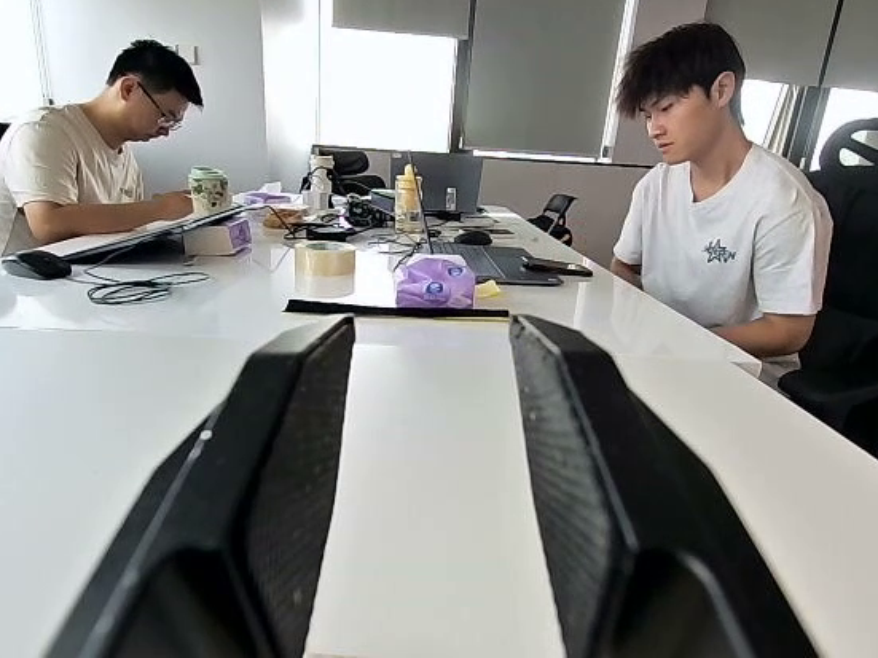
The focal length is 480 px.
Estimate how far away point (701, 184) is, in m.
0.95
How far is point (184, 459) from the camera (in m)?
0.06
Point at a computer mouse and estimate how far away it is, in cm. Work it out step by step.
Position in the image: (35, 263)
Endpoints: (2, 265), (70, 265)
Size in pixels = 70 - 2 = 68 px
True size ≈ 10.6 cm
Depth = focal length · true size / size in pixels = 480 · 10.6 / 68 = 74.8 cm
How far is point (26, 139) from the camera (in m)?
1.02
